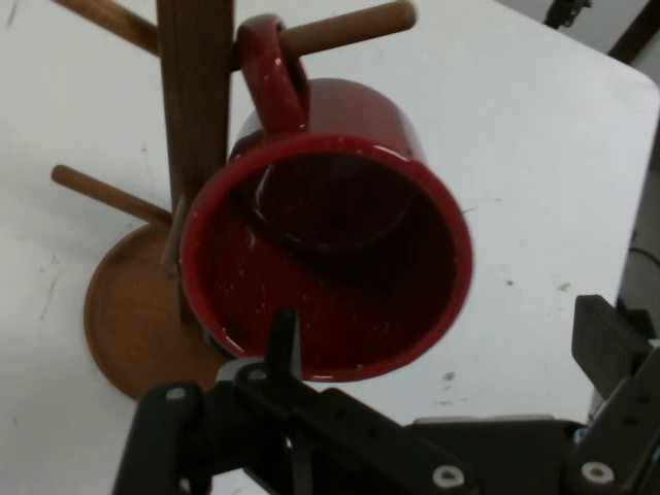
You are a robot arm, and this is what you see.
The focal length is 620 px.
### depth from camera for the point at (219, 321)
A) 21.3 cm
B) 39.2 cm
A) 21.3 cm

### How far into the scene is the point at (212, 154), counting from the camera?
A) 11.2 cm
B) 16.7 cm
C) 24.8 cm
C) 24.8 cm

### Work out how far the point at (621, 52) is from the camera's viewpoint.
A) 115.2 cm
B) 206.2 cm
A) 115.2 cm

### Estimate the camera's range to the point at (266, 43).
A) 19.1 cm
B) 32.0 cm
A) 19.1 cm

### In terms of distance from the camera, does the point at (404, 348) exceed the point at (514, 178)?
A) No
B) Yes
A) No

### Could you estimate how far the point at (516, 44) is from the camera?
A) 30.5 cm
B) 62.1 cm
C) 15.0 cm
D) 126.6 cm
B) 62.1 cm

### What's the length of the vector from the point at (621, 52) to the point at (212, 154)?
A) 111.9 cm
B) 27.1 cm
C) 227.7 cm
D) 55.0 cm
A) 111.9 cm

